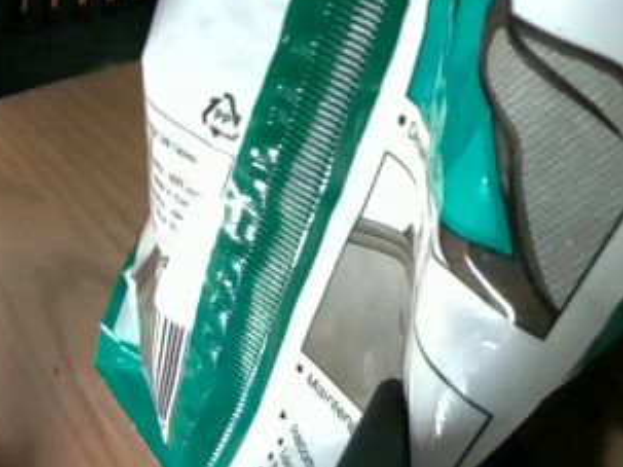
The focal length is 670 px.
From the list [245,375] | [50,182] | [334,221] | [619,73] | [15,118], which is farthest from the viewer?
[15,118]

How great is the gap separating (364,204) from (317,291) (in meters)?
0.018

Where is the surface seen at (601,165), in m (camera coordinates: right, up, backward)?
(0.029, 0.007, -0.063)

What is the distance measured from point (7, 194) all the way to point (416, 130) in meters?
0.248

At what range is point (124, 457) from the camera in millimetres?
237

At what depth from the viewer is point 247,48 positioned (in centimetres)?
11.5

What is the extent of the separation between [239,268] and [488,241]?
0.062 metres

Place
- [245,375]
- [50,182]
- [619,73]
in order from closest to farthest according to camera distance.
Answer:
1. [619,73]
2. [245,375]
3. [50,182]

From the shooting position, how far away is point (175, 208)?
136 millimetres

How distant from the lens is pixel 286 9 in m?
0.108

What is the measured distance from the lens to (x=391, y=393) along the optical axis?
8.6cm

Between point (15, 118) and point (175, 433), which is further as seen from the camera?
point (15, 118)

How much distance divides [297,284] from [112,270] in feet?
0.412

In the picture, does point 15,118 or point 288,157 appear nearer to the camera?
point 288,157

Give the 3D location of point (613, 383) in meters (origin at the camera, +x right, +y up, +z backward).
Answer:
(0.044, -0.022, -0.092)

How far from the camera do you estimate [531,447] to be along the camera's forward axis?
10.6 centimetres

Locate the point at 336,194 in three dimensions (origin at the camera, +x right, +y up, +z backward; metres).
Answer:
(0.004, 0.006, -0.104)

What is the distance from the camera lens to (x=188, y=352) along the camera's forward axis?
0.140 m

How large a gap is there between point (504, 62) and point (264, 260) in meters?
0.062

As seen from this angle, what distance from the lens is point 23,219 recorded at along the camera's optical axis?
0.284 m

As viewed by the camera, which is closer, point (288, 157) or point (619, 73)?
point (619, 73)

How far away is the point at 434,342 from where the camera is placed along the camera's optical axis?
3.01 inches
